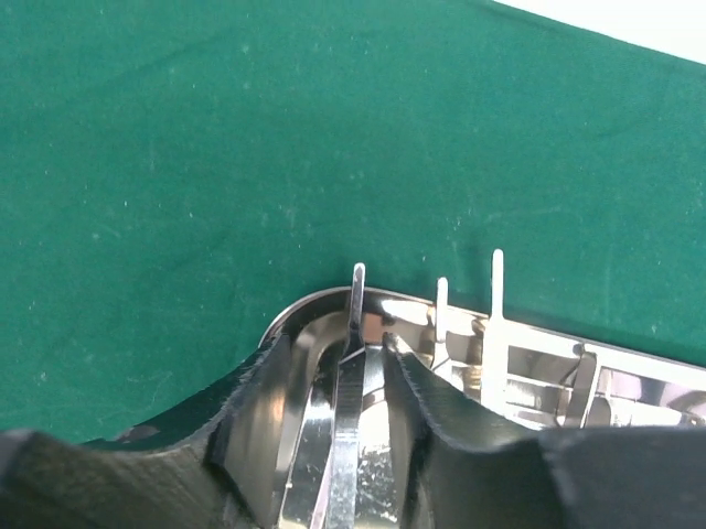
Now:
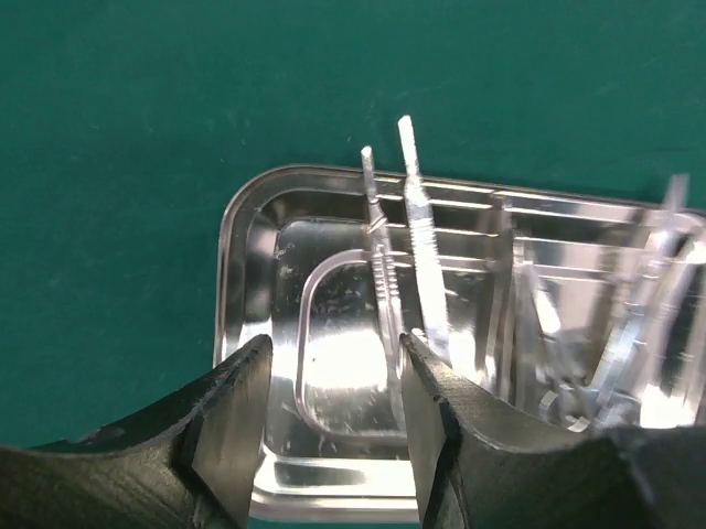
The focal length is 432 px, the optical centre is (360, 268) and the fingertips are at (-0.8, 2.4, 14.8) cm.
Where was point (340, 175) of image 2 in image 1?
[406, 302]
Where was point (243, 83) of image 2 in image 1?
[311, 176]
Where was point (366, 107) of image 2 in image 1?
[450, 225]
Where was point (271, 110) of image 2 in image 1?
[338, 212]
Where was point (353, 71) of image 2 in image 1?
[442, 180]
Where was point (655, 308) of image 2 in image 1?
out of view
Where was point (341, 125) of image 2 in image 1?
[417, 241]
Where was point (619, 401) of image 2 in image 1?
out of view
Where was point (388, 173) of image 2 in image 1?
[466, 310]
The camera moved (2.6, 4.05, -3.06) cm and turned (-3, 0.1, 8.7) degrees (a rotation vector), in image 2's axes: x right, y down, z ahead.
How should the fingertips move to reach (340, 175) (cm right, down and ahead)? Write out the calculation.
In image 1: (406, 302)
Lens distortion: small
With the camera's turn undone = (406, 302) rotated by (3, -0.1, -8.7) degrees = (408, 272)
Shift in y = 272 - 175 = 97 px
Pixels from centre = 272 - 268 = 4 px
Depth = (focal length * move down - pixels from centre * move ahead) / shift = (432 * 4.05 - 4 * (-3.06)) / 97 = (1749.6 - (-12.24)) / 97 = 1761.84 / 97 = 18.2 cm
Right of the camera = (x - centre x) * depth / focal length = (340 - 360) * 18.2 / 432 = -0.8 cm
Down from the camera = (y - centre y) * depth / focal length = (175 - 268) * 18.2 / 432 = -3.9 cm
From the fingertips = (right, down, depth) - fingertips = (-0.8, -3.9, 18.2) - (-0.8, 2.4, 14.8) = (0.0, -6.3, 3.4) cm
Is that point where the fingertips would close? no
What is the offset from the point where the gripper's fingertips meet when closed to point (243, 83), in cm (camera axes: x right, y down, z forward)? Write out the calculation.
In image 1: (311, 176)
Lens distortion: small
With the camera's turn undone = (311, 176) rotated by (3, -0.1, -8.7) degrees = (294, 161)
Shift in y = 161 - 83 = 78 px
Pixels from centre = 161 - 268 = -107 px
Depth = (focal length * move down - pixels from centre * move ahead) / shift = (432 * 4.05 - (-107) * (-3.06)) / 78 = (1749.6 - 327.42) / 78 = 1422.18 / 78 = 18.2 cm
Right of the camera = (x - centre x) * depth / focal length = (243 - 360) * 18.2 / 432 = -4.9 cm
Down from the camera = (y - centre y) * depth / focal length = (83 - 268) * 18.2 / 432 = -7.8 cm
From the fingertips = (right, down, depth) - fingertips = (-4.9, -7.8, 18.2) - (-0.8, 2.4, 14.8) = (-4.1, -10.2, 3.4) cm
Is that point where the fingertips would close? no
